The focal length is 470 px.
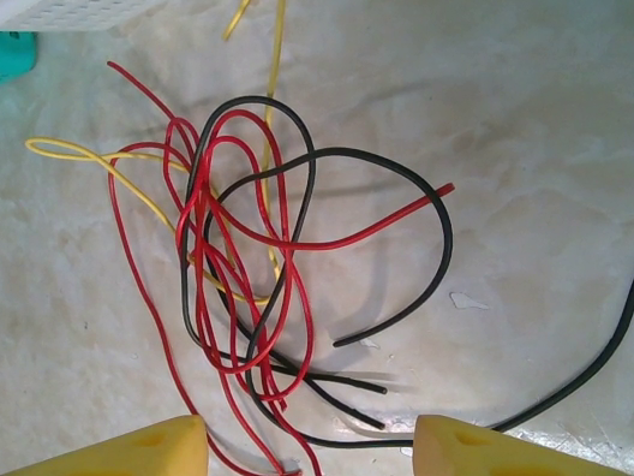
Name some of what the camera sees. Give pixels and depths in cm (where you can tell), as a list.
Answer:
- stray cable [598,361]
- table [548,111]: 18.2 cm

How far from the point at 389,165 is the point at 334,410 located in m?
0.126

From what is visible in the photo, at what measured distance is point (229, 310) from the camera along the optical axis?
264 mm

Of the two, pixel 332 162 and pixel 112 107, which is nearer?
pixel 332 162

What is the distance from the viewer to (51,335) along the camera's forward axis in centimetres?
37.5

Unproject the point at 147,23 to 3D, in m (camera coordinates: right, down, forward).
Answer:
(-0.104, -0.131, 0.291)

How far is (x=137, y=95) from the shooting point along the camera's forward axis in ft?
0.986

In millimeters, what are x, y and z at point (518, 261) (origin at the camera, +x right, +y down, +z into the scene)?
(81, 9, 191)

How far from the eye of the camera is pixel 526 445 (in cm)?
7.5

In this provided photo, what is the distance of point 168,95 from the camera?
0.938 feet

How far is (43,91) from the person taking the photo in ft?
1.163

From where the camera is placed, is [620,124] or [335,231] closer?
[620,124]

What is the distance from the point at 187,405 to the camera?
294 millimetres

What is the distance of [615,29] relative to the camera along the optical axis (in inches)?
6.69

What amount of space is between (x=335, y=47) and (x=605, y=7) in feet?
0.357

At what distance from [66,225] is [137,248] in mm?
82

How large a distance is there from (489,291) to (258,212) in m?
0.125
